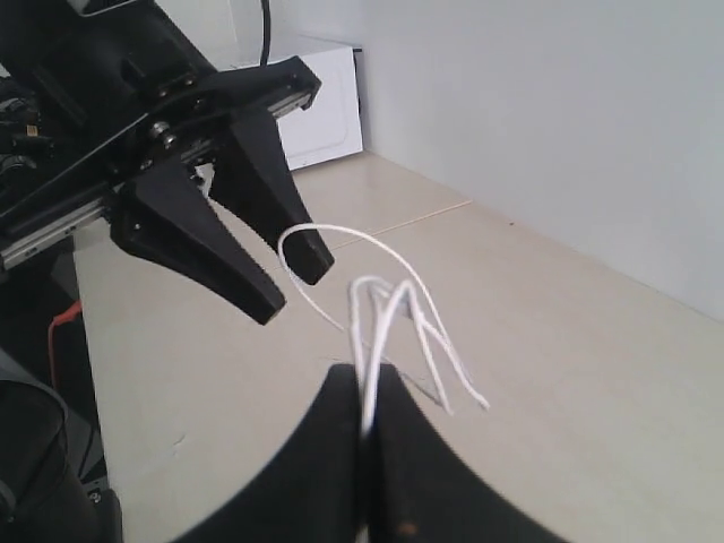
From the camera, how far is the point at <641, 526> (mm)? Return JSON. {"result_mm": 479}
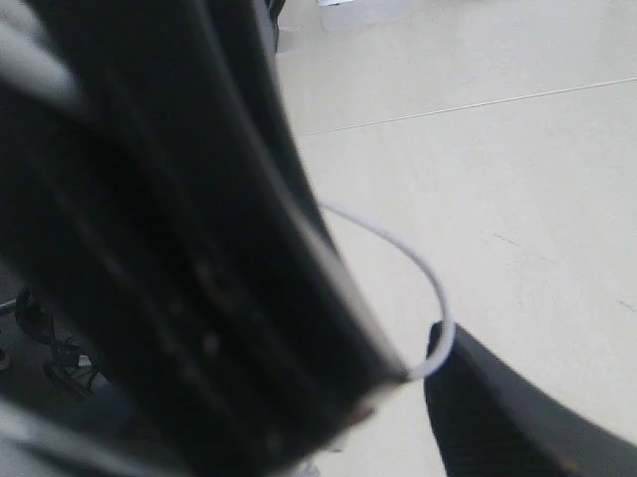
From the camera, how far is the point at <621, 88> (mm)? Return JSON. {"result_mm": 675}
